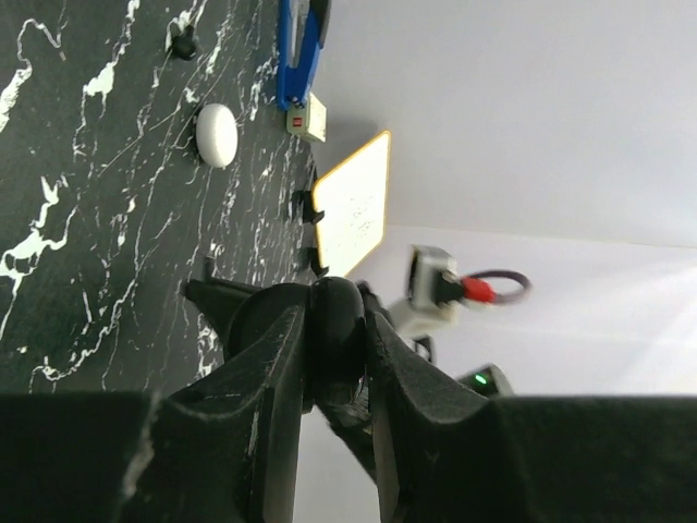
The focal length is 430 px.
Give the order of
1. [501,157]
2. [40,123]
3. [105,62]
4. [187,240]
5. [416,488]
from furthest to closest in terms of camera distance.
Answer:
[501,157], [187,240], [105,62], [40,123], [416,488]

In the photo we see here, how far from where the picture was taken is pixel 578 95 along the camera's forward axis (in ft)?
2.198

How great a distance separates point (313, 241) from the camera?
858mm

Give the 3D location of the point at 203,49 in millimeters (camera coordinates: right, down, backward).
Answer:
(-108, -168, -331)

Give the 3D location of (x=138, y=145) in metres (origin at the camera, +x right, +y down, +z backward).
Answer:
(-0.122, -0.072, -0.256)

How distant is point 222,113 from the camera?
33.6cm

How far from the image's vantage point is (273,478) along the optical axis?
7.9 cm

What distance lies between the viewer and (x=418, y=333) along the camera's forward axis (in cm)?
28.8

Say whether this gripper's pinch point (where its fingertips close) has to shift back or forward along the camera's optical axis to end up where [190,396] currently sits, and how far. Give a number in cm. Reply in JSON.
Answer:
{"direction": "back", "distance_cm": 7.4}

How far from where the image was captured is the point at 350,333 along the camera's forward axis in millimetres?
136

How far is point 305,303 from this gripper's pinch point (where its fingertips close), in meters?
0.013

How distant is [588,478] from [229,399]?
0.058 meters

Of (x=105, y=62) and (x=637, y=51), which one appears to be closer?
(x=105, y=62)

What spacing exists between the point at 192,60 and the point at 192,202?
10.4 centimetres

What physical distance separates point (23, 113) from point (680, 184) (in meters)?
1.019

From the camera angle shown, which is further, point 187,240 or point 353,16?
point 353,16

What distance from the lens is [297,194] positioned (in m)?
0.697

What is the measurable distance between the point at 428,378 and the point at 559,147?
816 millimetres

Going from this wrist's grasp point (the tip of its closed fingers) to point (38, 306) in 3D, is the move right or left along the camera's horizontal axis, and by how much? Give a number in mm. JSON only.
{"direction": "left", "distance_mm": 133}

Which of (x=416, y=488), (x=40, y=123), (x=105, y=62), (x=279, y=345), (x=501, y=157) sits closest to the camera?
(x=416, y=488)

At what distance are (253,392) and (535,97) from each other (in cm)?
74.5

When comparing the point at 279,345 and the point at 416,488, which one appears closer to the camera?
the point at 416,488

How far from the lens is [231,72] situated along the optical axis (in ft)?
1.277

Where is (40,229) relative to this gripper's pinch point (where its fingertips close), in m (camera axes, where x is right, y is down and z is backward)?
(-0.131, -0.034, -0.038)

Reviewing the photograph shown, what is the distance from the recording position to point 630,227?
94.1 cm

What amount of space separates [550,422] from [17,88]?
8.63 inches

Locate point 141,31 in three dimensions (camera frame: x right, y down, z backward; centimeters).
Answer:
(-11.8, -13.8, -25.0)
